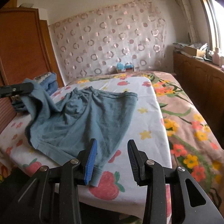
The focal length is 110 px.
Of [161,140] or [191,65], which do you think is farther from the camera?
[191,65]

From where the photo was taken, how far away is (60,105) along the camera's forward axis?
34.6 cm

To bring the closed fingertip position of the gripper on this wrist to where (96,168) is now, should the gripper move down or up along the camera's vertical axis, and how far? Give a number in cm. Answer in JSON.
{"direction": "down", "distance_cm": 4.1}

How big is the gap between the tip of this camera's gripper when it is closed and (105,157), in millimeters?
48

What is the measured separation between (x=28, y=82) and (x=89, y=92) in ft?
0.879

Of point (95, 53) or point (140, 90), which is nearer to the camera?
point (140, 90)

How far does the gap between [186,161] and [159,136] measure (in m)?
0.323

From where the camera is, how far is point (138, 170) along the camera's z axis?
0.228ft

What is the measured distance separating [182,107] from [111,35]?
1812 millimetres

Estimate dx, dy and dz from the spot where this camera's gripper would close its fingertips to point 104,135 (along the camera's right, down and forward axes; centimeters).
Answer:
(-1.6, 0.7, 8.1)

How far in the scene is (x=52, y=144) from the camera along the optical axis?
207 millimetres

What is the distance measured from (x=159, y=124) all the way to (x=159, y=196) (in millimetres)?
186

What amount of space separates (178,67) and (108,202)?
83.88 inches

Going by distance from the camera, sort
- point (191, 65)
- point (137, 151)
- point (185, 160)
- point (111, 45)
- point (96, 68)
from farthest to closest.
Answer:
point (96, 68), point (111, 45), point (191, 65), point (185, 160), point (137, 151)

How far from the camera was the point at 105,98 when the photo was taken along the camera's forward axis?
0.331 metres

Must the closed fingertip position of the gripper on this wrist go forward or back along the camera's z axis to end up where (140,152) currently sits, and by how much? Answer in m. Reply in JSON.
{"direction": "back", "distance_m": 0.038}

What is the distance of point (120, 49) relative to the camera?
5.927 feet

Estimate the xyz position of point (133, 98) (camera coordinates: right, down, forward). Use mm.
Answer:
(59, -39, 291)

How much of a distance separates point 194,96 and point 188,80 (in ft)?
0.944

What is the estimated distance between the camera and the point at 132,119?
24.5 centimetres

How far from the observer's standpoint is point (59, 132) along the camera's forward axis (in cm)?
23.9

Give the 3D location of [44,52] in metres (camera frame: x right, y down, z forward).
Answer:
(-0.911, -0.814, 1.050)

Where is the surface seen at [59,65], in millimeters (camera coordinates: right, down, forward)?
(-1197, -1076, 2065)

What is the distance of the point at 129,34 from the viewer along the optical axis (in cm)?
159.3

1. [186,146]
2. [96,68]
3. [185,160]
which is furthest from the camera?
[96,68]

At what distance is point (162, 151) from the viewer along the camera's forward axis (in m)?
0.158

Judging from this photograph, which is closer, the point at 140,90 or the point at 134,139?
the point at 134,139
